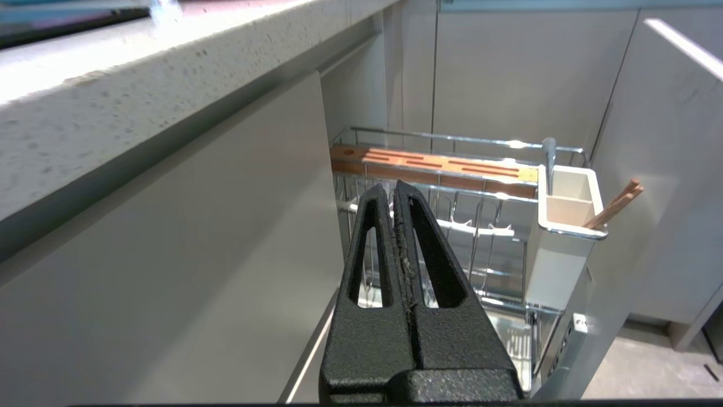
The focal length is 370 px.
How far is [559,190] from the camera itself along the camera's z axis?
587 mm

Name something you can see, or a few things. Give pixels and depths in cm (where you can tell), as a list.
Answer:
- caddy (565, 237): 48.7 cm
- rack (452, 227)

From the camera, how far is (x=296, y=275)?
453mm

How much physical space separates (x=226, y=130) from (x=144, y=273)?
0.416ft

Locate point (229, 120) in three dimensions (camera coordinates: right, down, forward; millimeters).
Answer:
(-111, -70, 309)

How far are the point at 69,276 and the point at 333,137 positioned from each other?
0.661 metres

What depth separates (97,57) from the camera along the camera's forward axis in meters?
0.194

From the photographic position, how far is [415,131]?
32.66 inches

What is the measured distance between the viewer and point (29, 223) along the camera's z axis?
18.9 centimetres

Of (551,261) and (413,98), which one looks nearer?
(551,261)

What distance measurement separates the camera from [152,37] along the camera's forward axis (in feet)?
0.779

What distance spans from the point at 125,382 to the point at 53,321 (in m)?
0.074

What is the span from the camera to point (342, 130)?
798mm

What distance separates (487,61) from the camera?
2.282 ft

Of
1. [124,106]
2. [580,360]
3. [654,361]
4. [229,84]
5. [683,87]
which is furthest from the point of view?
[654,361]

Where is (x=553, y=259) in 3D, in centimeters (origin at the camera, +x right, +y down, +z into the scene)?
(27.0, 7.8, 51.6)

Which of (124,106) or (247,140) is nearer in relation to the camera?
(124,106)

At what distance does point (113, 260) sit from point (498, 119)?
710 mm
